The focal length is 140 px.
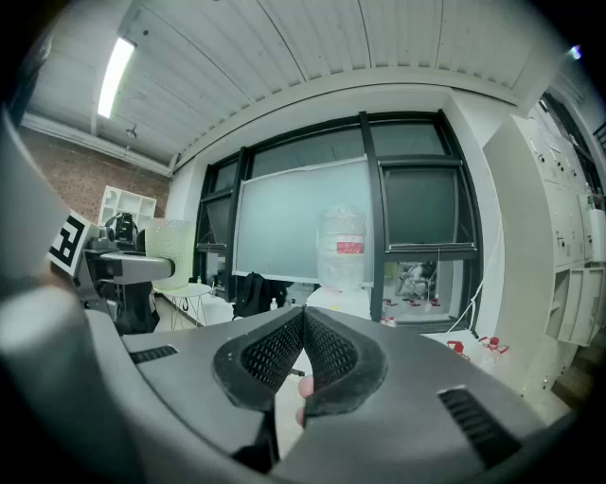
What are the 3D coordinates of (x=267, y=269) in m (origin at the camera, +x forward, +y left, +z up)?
(1.538, 0.418, -0.375)

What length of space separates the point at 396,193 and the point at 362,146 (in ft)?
2.142

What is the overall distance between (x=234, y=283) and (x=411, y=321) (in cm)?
199.3

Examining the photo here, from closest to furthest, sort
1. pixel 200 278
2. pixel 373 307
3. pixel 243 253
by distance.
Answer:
pixel 373 307 < pixel 243 253 < pixel 200 278

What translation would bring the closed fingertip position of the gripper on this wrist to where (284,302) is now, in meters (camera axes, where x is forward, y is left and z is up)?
(1.400, 0.224, -0.696)

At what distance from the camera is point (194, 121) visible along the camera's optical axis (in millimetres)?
1505

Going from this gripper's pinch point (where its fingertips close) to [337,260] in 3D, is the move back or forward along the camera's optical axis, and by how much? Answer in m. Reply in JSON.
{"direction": "forward", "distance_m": 0.559}

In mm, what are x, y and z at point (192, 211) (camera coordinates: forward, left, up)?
(2023, 1885, 418)

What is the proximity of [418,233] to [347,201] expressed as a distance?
0.695 m

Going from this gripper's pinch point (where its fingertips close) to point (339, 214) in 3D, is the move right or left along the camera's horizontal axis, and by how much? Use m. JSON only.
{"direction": "right", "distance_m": 0.174}

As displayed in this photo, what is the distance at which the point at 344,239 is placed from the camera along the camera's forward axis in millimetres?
671

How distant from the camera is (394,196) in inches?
45.35

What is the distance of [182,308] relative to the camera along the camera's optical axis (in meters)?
1.603

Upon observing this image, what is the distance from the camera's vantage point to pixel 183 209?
6.207ft

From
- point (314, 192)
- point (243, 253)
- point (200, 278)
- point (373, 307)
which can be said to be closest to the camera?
point (373, 307)

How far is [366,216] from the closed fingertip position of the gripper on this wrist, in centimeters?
126.0

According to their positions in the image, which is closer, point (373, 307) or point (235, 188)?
point (373, 307)

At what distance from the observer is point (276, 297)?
1.485 metres

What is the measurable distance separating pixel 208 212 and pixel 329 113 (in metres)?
2.275

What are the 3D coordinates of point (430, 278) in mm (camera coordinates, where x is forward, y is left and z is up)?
(1011, -1117, -378)

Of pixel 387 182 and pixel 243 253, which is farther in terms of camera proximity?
pixel 243 253

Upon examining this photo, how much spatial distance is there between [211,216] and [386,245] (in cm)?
242.1

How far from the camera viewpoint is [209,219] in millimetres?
2079

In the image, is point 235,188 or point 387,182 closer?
point 387,182

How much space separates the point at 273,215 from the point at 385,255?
1.207 metres

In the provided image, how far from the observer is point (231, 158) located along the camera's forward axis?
206.7 cm

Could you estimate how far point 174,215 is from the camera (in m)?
2.007
